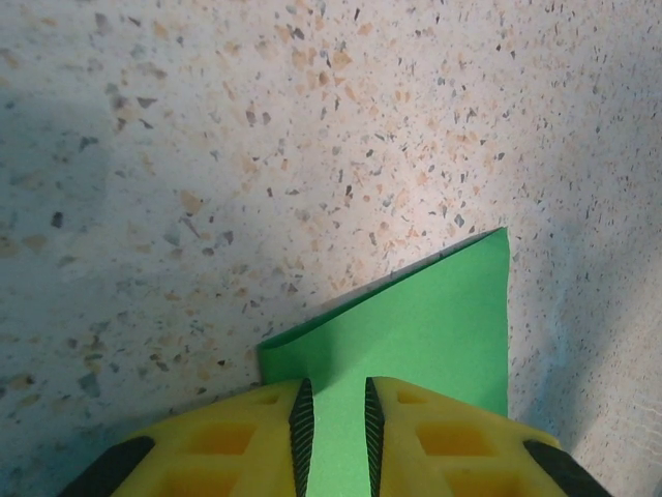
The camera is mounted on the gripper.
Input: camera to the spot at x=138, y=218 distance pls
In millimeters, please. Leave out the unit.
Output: 66
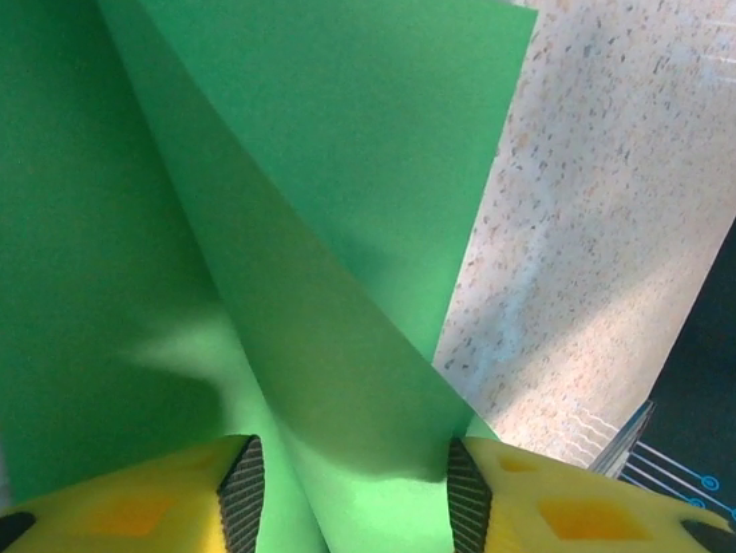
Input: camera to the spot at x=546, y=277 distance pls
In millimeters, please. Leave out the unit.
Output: 189
